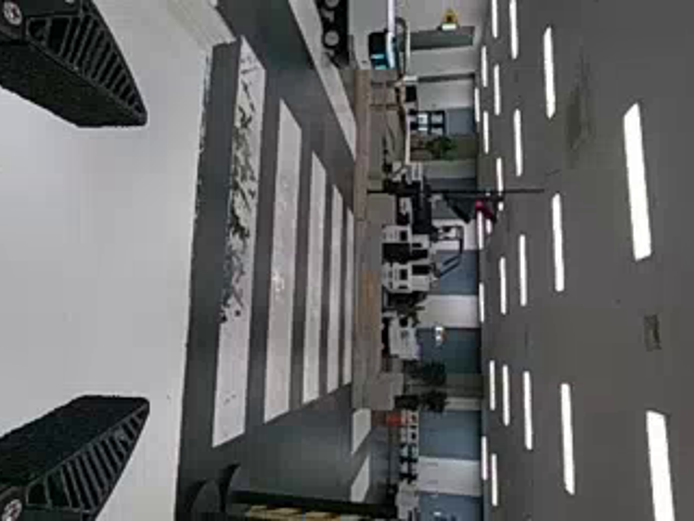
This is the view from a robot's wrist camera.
Which has more distance from the camera: the point at 421,276 or the point at 207,409?
The point at 421,276 is further.
please estimate depth for the point at 406,452
[feet]
It's 46.0 ft away.
Say the depth of the point at 187,441. [feet]
Roughly 6.7 ft.
For this image, determine the depth of the point at 588,159. [feet]
I'd estimate 16.9 ft.
Estimate the camera's range to the point at 651,105. [feet]
That's 12.2 ft.
camera to the point at 634,222 distance pls
[feet]
It's about 12.9 ft away.
